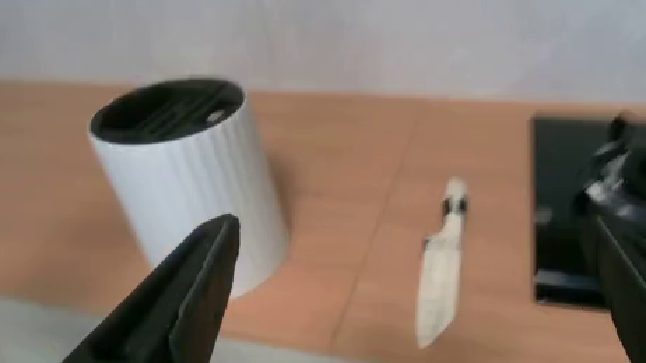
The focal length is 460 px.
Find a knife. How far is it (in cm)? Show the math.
Position in the image: (441, 265)
Opposite edges: (421, 260), (461, 265)
Apparent span = √((461 − 421)² + (265 − 260)²) = 40 px
Physical span ≈ 4.5 cm
Distance = focal length × physical span / apparent span = 460 × 4.5 / 40 = 51.8 cm
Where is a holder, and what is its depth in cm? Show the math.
Position in the image: (192, 175)
Opposite edges: (126, 212), (268, 166)
Apparent span = √((268 − 126)² + (212 − 166)²) = 149 px
Physical span ≈ 13.6 cm
Distance = focal length × physical span / apparent span = 460 × 13.6 / 149 = 42.0 cm
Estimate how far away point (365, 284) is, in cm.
49.9
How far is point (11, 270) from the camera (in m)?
0.56
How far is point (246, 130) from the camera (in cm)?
42.1
